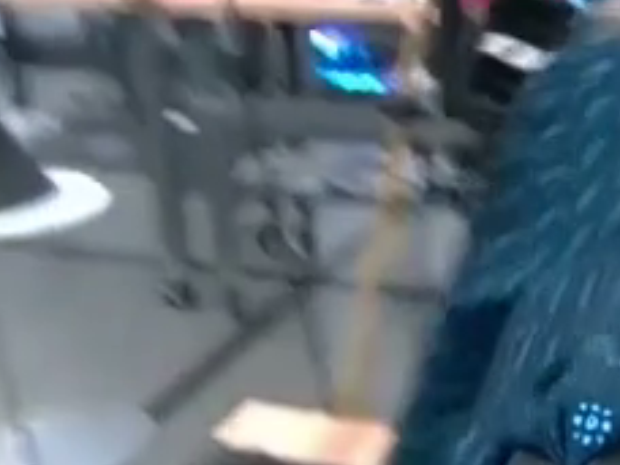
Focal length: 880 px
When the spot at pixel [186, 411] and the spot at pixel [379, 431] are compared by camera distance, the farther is the spot at pixel [186, 411].
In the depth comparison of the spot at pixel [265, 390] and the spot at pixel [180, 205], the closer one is the spot at pixel [265, 390].
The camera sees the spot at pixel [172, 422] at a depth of 2.34 m.
